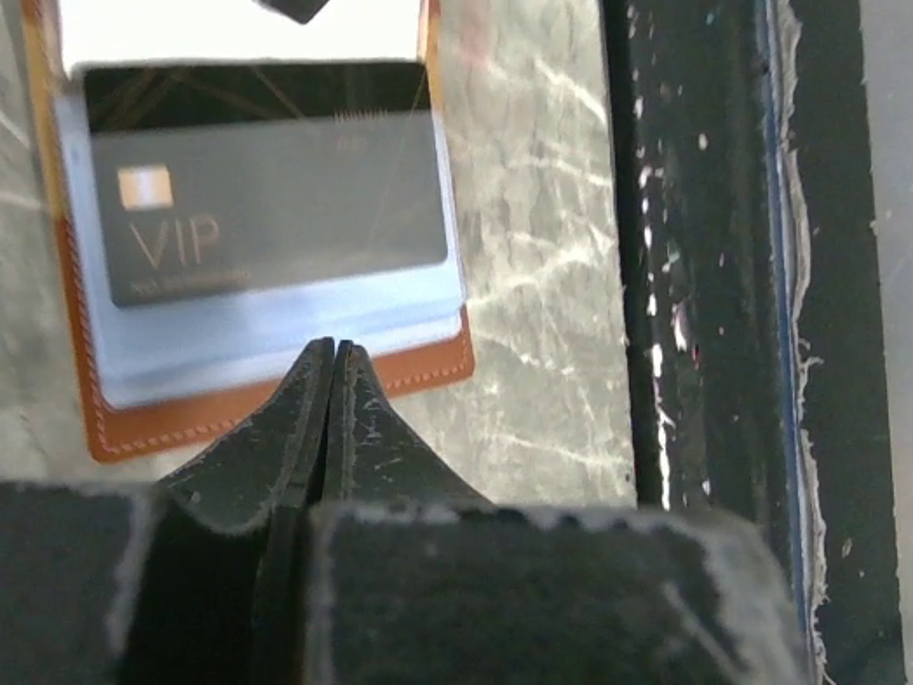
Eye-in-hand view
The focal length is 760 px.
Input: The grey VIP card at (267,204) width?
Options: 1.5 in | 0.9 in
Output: 1.5 in
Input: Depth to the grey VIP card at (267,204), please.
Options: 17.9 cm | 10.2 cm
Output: 17.9 cm
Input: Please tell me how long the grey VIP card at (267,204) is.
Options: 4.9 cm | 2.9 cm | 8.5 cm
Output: 8.5 cm
